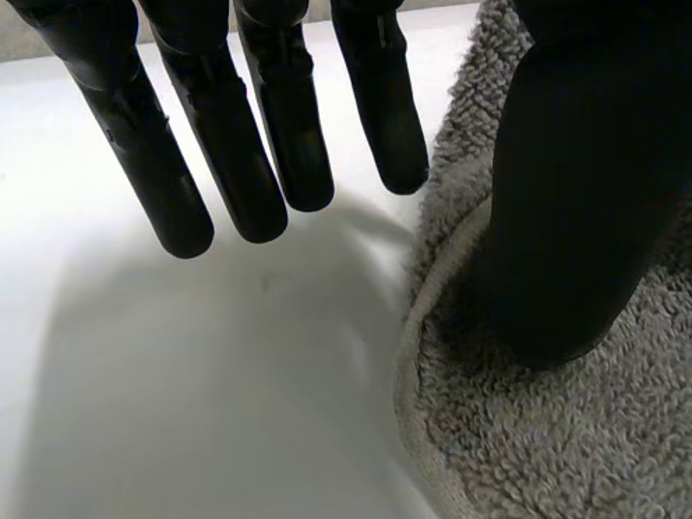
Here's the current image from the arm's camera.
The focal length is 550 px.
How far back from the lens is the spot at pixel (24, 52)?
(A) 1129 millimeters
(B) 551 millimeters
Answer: (B) 551 millimeters
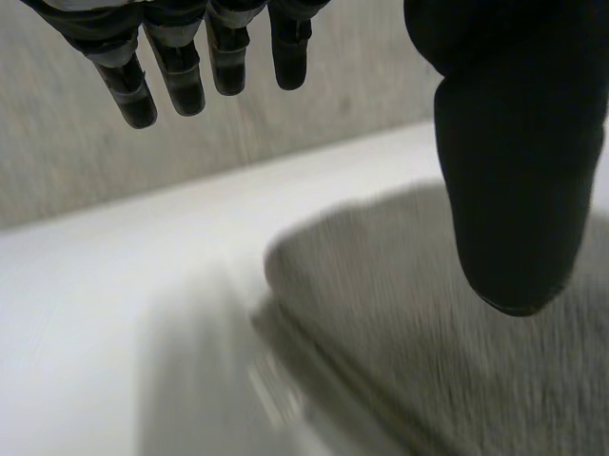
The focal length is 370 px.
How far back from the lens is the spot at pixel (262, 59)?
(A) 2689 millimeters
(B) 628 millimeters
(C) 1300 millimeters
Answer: (B) 628 millimeters
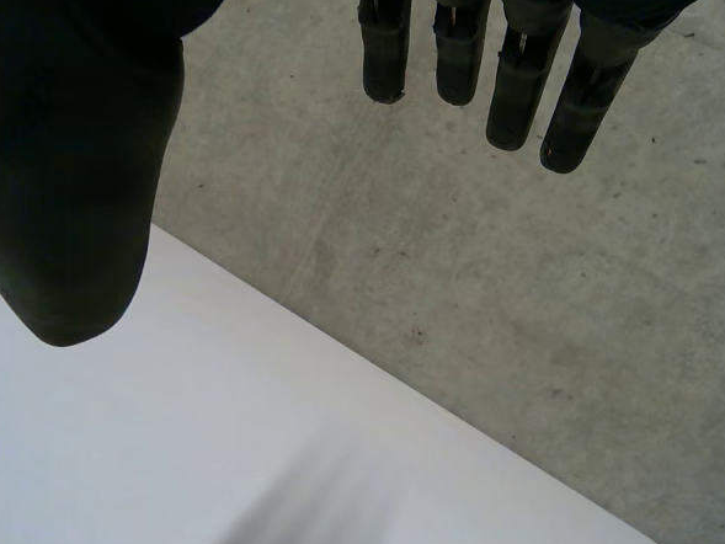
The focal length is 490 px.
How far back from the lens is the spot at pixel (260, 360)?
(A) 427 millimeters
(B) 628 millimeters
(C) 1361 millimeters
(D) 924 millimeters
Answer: (B) 628 millimeters
